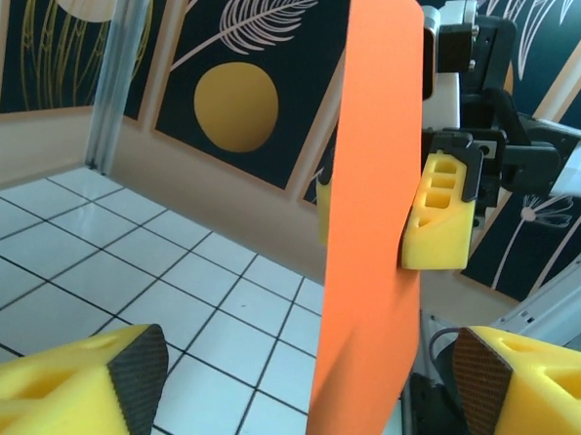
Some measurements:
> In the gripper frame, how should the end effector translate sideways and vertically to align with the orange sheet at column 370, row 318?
Right: 22 mm / down: 26 mm.
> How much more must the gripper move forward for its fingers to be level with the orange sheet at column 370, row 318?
36 mm.
